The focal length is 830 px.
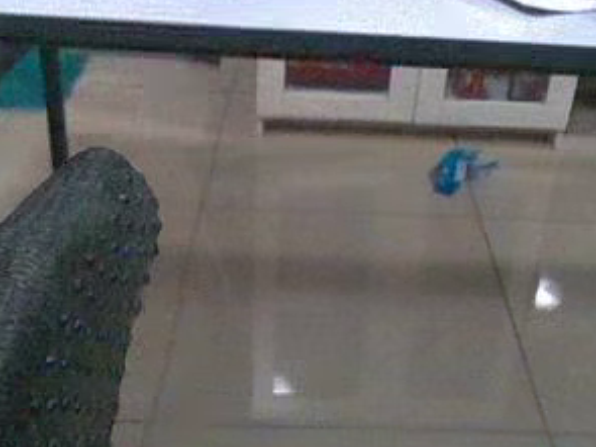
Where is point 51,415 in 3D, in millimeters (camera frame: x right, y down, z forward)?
(-21, 16, 73)

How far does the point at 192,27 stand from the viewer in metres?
0.517

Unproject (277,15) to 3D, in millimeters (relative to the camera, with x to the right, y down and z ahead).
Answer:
(-13, -136, 529)

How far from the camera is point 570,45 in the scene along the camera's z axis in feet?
1.654

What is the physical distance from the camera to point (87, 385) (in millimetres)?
83

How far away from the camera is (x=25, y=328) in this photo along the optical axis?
0.070 metres

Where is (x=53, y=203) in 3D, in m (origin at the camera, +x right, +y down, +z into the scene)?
(-0.025, -0.002, 0.086)

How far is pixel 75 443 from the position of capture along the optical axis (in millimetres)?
79

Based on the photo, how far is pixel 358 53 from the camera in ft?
1.704

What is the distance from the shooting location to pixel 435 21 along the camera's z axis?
1.722 feet

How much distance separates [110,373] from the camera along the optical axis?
0.089 meters

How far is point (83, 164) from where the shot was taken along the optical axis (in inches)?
3.82
